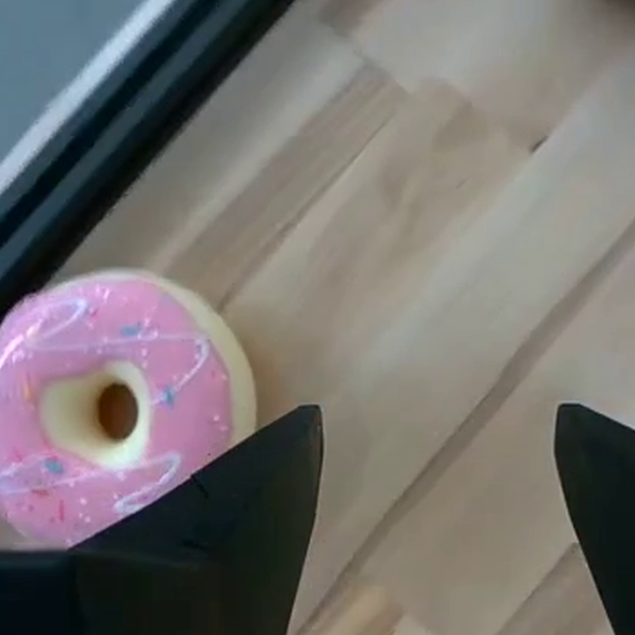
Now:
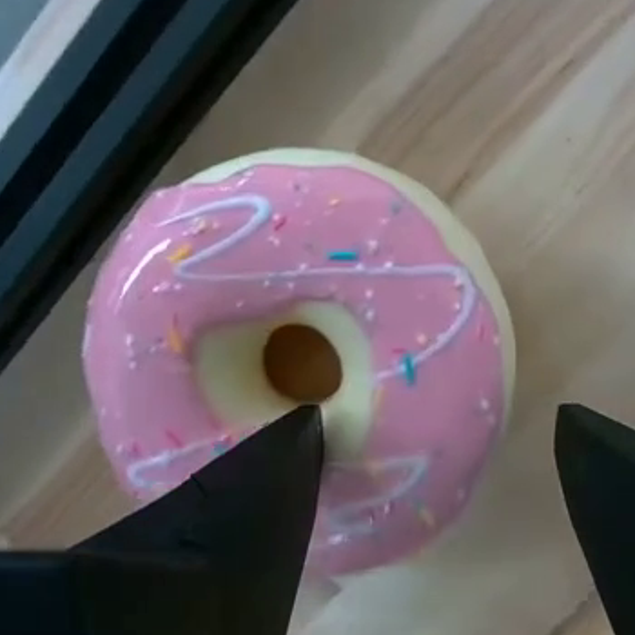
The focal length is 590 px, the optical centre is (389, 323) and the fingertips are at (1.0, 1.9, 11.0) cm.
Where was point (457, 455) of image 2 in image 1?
[199, 451]
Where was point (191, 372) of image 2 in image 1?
[35, 410]
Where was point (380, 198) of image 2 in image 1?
[152, 295]
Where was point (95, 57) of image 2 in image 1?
out of view
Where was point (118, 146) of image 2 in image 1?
[9, 271]
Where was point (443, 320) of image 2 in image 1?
[188, 365]
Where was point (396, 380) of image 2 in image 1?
[161, 404]
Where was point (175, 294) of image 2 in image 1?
[28, 361]
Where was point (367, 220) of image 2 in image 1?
[144, 308]
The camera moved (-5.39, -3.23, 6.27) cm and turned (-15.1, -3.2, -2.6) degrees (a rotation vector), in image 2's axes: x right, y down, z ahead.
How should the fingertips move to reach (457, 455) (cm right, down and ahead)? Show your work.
Match in image 1: (199, 451)
Lens distortion: small
Corrected for the turn = (199, 451) rotated by (15.1, 3.2, 2.6) degrees = (236, 285)
Disparity in x = 236 - 457 = -221 px
Pixels from centre = 236 - 389 = -153 px
Depth = (focal length * move right - pixels from centre * move ahead) / disparity = (590 * (-5.39) - (-153) * 6.27) / (-221) = (-3180.1 - (-959.31)) / (-221) = -2220.79 / (-221) = 10.0 cm
Right of the camera = (x - centre x) * depth / focal length = (457 - 389) * 10.0 / 590 = 1.2 cm
Down from the camera = (y - centre y) * depth / focal length = (455 - 323) * 10.0 / 590 = 2.2 cm
From the fingertips = (right, down, depth) - fingertips = (1.2, 2.2, 10.0) - (1.0, 1.9, 11.0) = (0.2, 0.3, -1.0) cm
Is that point where the fingertips would close? yes
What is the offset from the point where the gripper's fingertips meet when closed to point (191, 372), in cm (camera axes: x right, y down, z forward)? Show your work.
Match in image 1: (35, 410)
Lens distortion: small
Corrected for the turn = (35, 410) rotated by (15.1, 3.2, 2.6) degrees = (79, 238)
Disparity in y = 238 - 372 = -134 px
Pixels from centre = 238 - 323 = -85 px
Depth = (focal length * move down - pixels from centre * move ahead) / disparity = (590 * (-3.23) - (-85) * 6.27) / (-134) = (-1905.7 - (-532.95)) / (-134) = -1372.75 / (-134) = 10.2 cm
Right of the camera = (x - centre x) * depth / focal length = (191 - 389) * 10.2 / 590 = -3.4 cm
Down from the camera = (y - centre y) * depth / focal length = (372 - 323) * 10.2 / 590 = 0.8 cm
From the fingertips = (right, down, depth) - fingertips = (-3.4, 0.8, 10.2) - (1.0, 1.9, 11.0) = (-4.4, -1.1, -0.8) cm
Is that point where the fingertips would close? maybe
